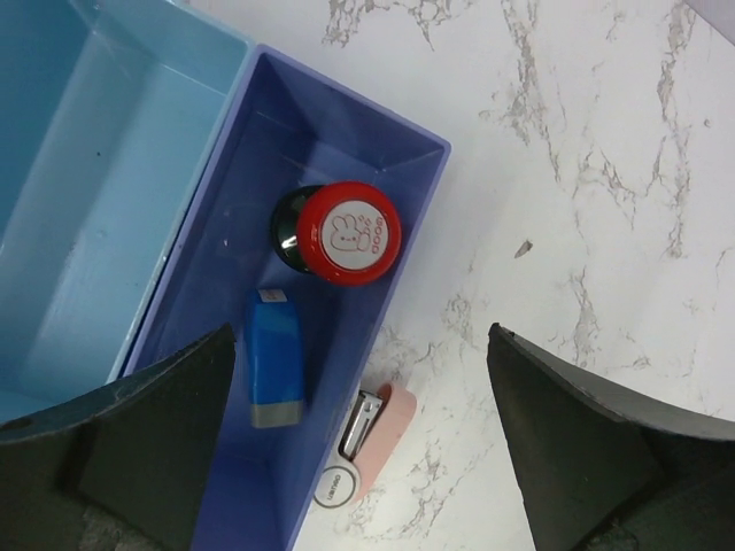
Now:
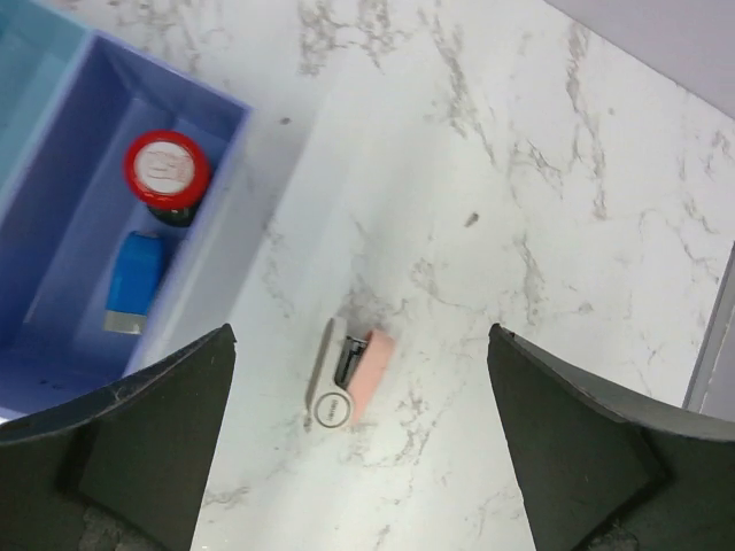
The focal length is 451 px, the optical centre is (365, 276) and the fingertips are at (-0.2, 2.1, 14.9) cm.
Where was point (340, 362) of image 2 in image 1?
[348, 426]
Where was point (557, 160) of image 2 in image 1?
[634, 180]
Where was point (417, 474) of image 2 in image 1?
[425, 548]
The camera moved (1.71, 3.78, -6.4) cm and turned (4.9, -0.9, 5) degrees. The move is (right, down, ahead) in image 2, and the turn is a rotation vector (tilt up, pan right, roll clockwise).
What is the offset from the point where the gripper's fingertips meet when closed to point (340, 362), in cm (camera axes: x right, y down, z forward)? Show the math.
In image 1: (348, 426)
Lens distortion: small
With the camera's turn undone = (348, 426) rotated by (-4.9, 0.9, -5) degrees = (370, 471)
Disparity in y = 471 - 362 = 109 px
Pixels from centre = 471 - 276 = 195 px
Depth = (focal length · move down - pixels from centre · move ahead) / disparity = (451 · 3.78 - 195 · (-6.4)) / 109 = (1704.78 - (-1248)) / 109 = 2952.78 / 109 = 27.1 cm
Right of the camera = (x - centre x) · depth / focal length = (340 - 365) · 27.1 / 451 = -1.5 cm
Down from the camera = (y - centre y) · depth / focal length = (362 - 276) · 27.1 / 451 = 5.2 cm
Offset = (right, down, depth) - fingertips = (-1.5, 5.2, 27.1) - (-0.2, 2.1, 14.9) = (-1.3, 3.1, 12.2) cm
Would closing now pinch that exact spot? no
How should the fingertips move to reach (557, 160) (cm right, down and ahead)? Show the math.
In image 1: (634, 180)
Lens distortion: small
With the camera's turn undone = (634, 180) rotated by (-4.9, 0.9, -5) degrees = (631, 196)
Disparity in x = 631 - 557 = 74 px
Pixels from centre = 631 - 365 = 266 px
Depth = (focal length · move right - pixels from centre · move ahead) / disparity = (451 · 1.71 - 266 · (-6.4)) / 74 = (771.21 - (-1702.4)) / 74 = 2473.61 / 74 = 33.4 cm
Right of the camera ≈ 14.4 cm
Down from the camera ≈ -8.7 cm
Offset = (right, down, depth) - fingertips = (14.4, -8.7, 33.4) - (-0.2, 2.1, 14.9) = (14.6, -10.8, 18.5) cm
Would closing now pinch that exact spot? no
